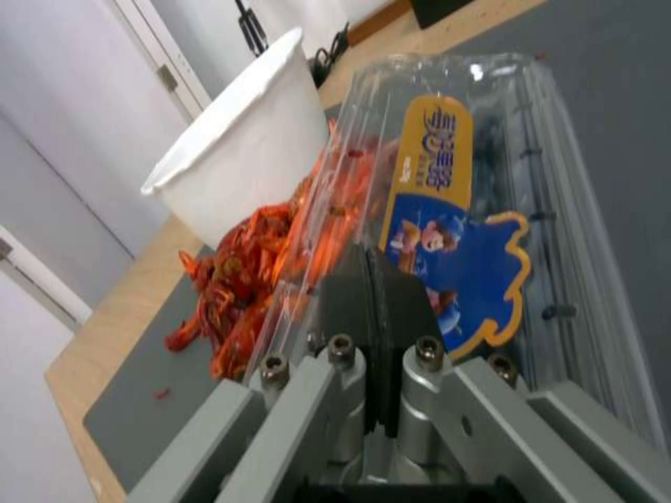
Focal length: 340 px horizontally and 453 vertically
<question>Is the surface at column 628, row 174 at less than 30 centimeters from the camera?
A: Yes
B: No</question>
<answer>A</answer>
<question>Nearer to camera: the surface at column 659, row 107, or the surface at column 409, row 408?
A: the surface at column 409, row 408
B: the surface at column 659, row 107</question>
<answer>A</answer>
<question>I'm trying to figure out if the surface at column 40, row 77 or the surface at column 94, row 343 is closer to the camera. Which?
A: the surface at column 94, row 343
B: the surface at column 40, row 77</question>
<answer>A</answer>
